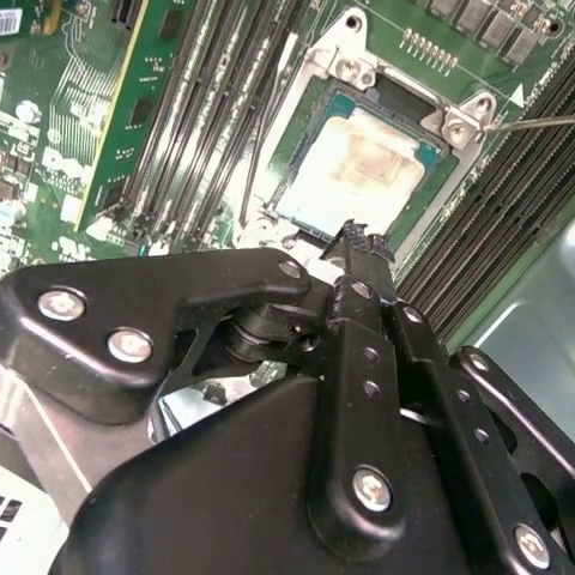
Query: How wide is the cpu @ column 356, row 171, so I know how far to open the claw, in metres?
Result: Maybe 0.044 metres.
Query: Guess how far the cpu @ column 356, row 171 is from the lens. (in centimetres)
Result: Maybe 18.1 centimetres.
